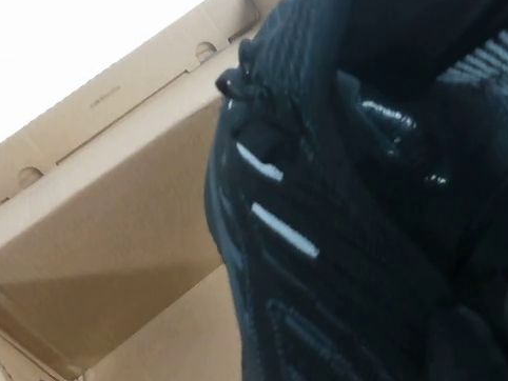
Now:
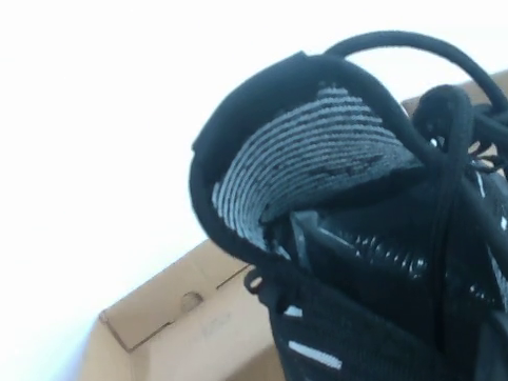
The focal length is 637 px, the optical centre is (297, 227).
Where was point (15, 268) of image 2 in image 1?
out of view
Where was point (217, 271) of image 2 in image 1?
[56, 146]
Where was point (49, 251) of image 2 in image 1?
out of view
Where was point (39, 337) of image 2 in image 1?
out of view
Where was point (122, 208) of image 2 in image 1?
out of view
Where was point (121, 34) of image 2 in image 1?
out of view
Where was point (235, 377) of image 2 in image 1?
[45, 221]
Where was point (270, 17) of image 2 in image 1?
out of view
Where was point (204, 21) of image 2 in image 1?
out of view
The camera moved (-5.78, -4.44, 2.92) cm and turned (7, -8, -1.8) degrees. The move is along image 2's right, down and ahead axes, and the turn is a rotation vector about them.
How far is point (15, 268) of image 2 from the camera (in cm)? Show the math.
Same point in image 1: out of view, so can't triangulate
Depth ≈ 48.3 cm
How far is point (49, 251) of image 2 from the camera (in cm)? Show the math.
Same point in image 1: out of view, so can't triangulate
Depth ≈ 48.9 cm
